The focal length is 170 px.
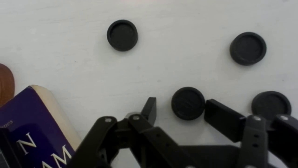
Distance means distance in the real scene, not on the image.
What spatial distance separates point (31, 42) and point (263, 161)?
0.228 meters

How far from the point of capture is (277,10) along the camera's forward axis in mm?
167

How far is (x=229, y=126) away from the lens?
0.110 meters

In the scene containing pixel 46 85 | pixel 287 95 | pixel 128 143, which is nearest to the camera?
pixel 128 143

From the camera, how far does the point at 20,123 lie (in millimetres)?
143

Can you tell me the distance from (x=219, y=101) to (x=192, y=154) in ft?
0.291

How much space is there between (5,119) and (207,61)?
187 millimetres

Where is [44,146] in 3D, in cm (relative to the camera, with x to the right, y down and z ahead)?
(-8.7, 5.0, 14.0)

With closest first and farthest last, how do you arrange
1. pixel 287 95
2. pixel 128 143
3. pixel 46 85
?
1. pixel 128 143
2. pixel 287 95
3. pixel 46 85

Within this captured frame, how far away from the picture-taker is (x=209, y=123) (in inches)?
6.22

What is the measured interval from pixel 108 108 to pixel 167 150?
0.102 meters

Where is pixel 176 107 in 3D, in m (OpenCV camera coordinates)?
(0.025, 0.021, 0.160)

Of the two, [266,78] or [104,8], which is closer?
[266,78]

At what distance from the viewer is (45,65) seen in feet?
0.603

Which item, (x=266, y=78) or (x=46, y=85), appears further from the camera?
(x=46, y=85)

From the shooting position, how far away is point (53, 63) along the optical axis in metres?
0.183

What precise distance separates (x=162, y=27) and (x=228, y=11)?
0.221 feet

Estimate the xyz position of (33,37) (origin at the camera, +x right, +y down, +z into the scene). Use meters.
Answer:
(-0.129, -0.052, 0.189)

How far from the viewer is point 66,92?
0.178m

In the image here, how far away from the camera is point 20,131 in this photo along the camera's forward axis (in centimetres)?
14.2

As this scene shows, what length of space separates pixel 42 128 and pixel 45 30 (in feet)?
0.359

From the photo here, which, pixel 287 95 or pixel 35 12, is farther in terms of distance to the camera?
pixel 35 12

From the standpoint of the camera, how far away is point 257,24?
16.7cm
